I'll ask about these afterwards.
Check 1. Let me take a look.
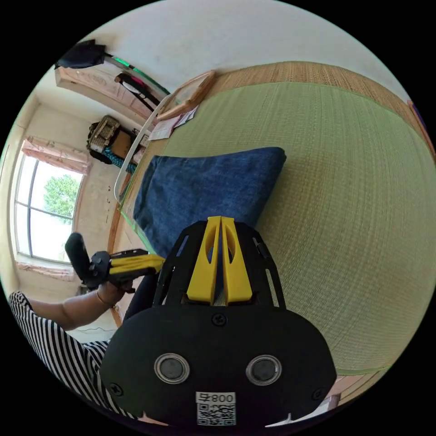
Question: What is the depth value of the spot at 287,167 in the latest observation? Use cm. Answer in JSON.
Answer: {"value_cm": 29.7}

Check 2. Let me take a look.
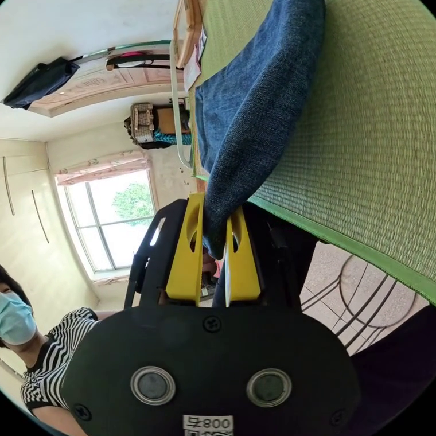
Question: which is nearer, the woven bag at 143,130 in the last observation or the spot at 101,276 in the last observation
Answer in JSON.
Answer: {"value": "woven bag at 143,130 in the last observation"}

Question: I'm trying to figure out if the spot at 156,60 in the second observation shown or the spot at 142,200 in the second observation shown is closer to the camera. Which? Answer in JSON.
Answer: {"value": "spot at 156,60 in the second observation shown"}

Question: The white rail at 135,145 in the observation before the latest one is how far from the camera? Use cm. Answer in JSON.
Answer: {"value_cm": 86.2}

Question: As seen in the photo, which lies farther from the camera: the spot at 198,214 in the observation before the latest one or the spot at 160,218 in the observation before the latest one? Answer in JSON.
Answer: {"value": "spot at 160,218 in the observation before the latest one"}

